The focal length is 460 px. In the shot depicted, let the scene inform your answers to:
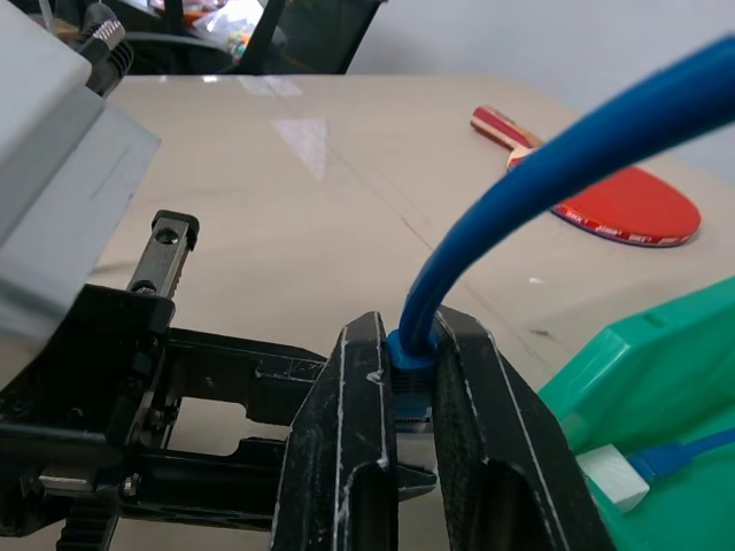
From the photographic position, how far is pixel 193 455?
10.6 centimetres

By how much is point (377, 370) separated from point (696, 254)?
394mm

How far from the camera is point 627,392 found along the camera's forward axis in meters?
0.155

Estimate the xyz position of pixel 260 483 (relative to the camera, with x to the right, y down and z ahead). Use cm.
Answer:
(-2.4, 4.9, 10.7)

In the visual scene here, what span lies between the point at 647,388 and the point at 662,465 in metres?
0.039

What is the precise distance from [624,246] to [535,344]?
0.170 m

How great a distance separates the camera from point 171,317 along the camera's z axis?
113 millimetres

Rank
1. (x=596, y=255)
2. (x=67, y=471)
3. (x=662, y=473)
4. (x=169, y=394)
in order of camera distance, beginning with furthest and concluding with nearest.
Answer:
(x=596, y=255), (x=662, y=473), (x=169, y=394), (x=67, y=471)

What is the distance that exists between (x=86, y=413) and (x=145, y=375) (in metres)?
0.013

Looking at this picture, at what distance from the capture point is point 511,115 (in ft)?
1.792

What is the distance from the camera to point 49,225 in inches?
2.68

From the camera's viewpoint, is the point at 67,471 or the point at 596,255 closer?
the point at 67,471

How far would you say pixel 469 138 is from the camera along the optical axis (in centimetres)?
47.3

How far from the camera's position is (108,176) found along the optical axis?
0.081m

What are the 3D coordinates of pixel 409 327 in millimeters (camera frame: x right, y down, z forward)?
(8, 8, 73)

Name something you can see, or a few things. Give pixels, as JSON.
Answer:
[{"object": "blue cable", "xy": [551, 173]}]

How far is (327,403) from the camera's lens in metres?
0.066

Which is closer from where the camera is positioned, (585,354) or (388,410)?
(388,410)
